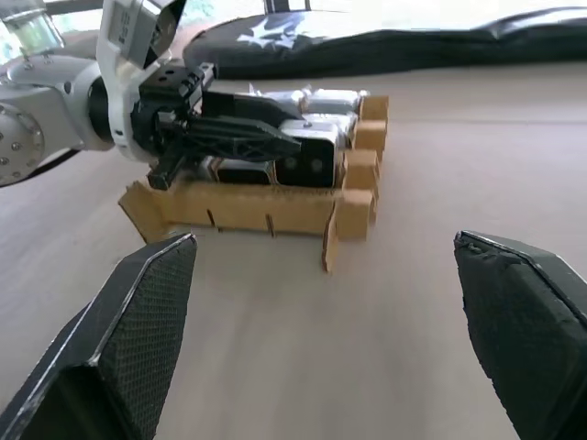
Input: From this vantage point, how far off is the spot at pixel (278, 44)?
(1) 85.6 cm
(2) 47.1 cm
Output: 2
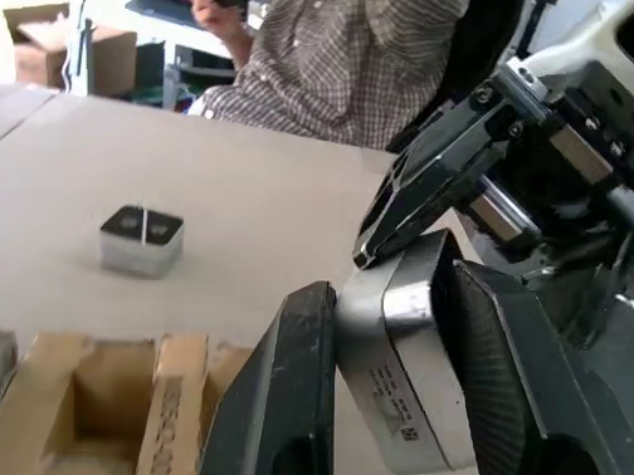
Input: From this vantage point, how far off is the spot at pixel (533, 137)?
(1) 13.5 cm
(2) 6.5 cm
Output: 1
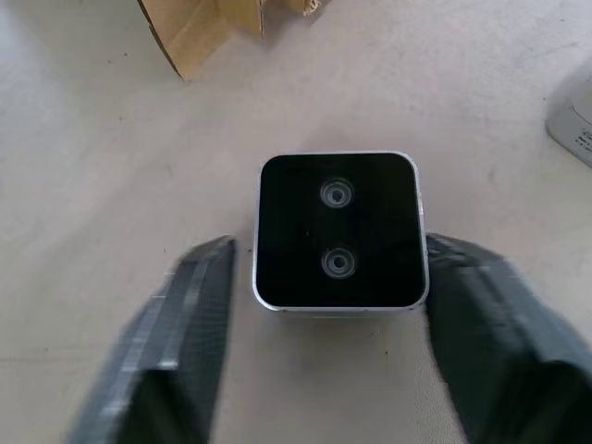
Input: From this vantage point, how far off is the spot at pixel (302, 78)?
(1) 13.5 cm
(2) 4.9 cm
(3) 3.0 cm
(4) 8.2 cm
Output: 1
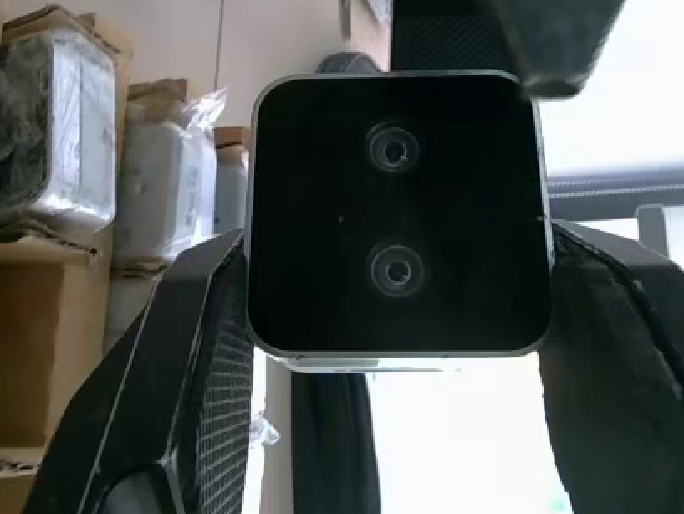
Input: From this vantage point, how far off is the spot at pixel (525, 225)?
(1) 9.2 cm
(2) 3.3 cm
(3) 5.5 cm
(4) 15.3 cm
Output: 1
